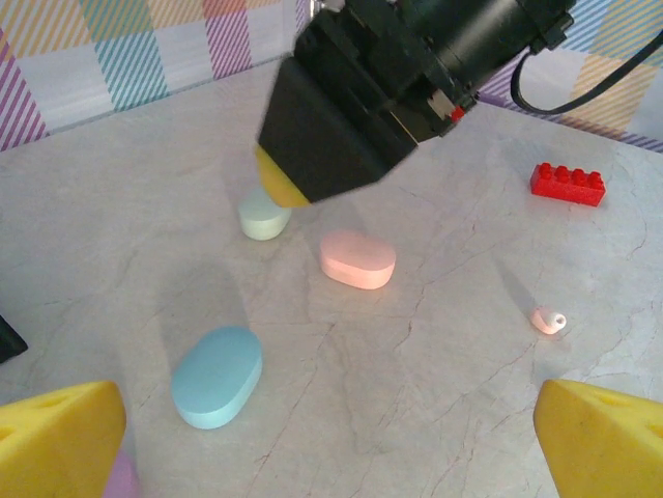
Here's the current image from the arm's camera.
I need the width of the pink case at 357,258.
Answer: about 5.8 centimeters
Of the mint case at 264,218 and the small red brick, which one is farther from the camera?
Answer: the small red brick
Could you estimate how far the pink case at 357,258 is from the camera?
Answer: about 30.3 centimeters
